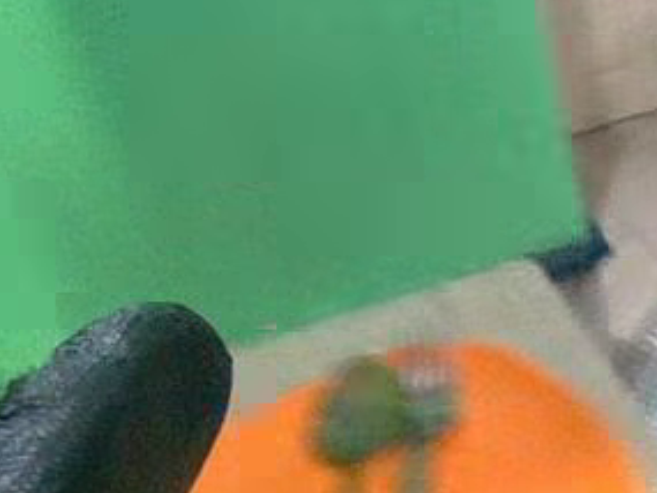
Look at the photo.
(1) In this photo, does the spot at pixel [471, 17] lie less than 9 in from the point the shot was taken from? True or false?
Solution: false
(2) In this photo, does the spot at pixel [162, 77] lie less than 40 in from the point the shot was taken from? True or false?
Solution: true
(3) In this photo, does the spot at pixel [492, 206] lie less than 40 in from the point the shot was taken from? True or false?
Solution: true
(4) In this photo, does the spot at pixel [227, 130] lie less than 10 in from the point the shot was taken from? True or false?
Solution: false
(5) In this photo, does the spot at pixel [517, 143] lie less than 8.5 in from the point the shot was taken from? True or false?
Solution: false
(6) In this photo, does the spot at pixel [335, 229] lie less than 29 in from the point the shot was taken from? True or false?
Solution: true
